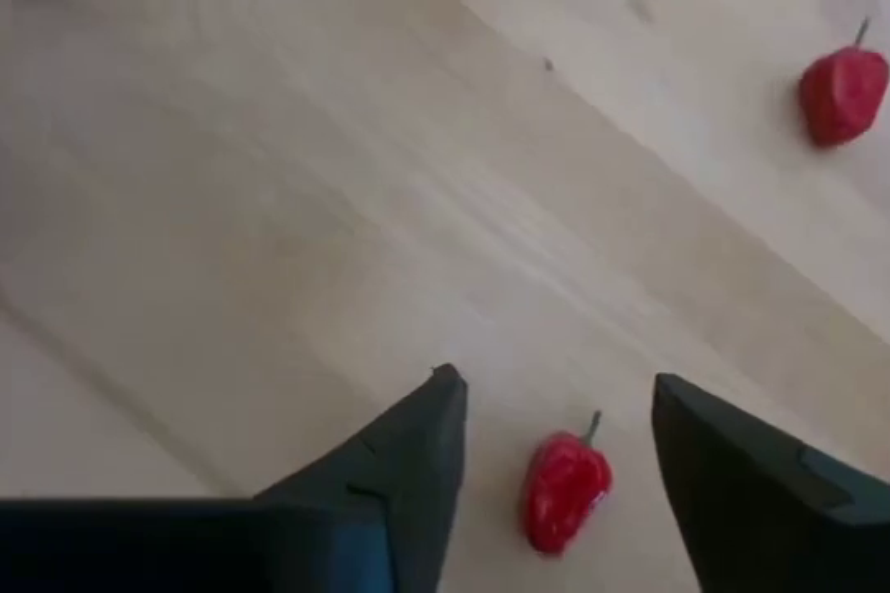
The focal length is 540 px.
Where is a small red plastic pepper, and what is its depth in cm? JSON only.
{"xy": [569, 475], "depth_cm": 16.4}
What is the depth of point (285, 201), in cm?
18.7
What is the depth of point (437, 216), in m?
0.19
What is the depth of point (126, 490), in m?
0.16
